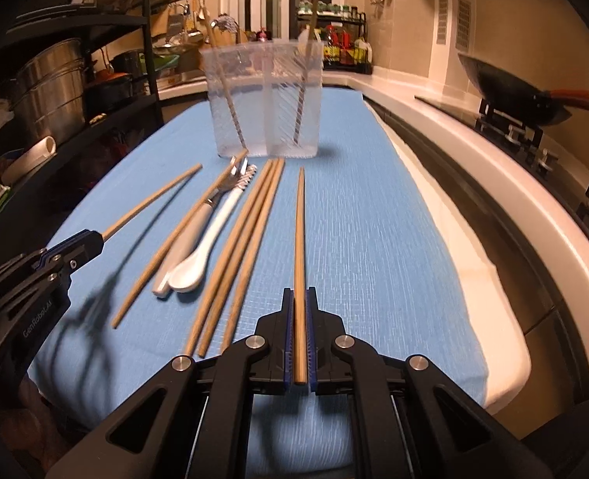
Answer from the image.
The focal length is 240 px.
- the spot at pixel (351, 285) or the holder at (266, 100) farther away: The holder at (266, 100)
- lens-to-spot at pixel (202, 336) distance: 12.8 centimeters
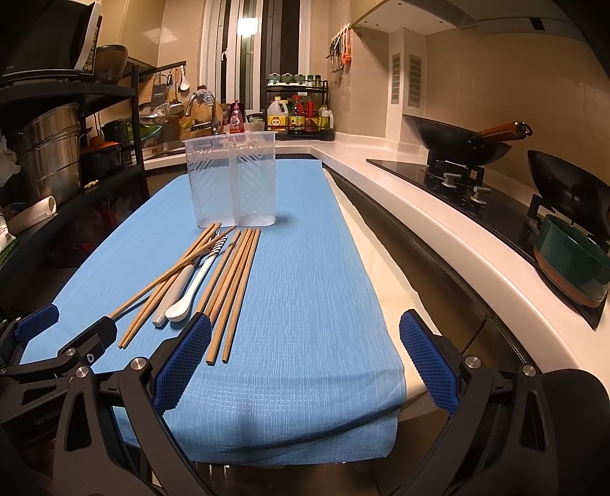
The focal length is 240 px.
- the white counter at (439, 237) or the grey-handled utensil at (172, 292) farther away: The white counter
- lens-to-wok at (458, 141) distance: 42.6 centimeters
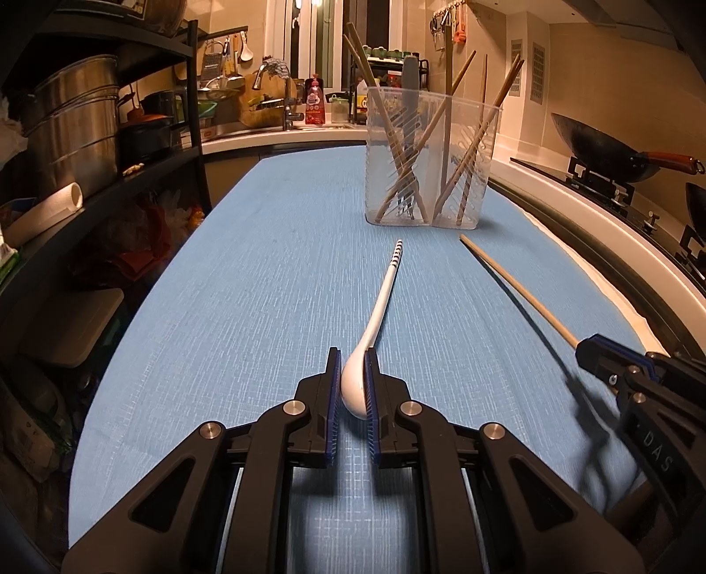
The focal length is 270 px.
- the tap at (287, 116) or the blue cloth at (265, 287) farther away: The tap
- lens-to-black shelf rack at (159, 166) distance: 50.3 centimeters
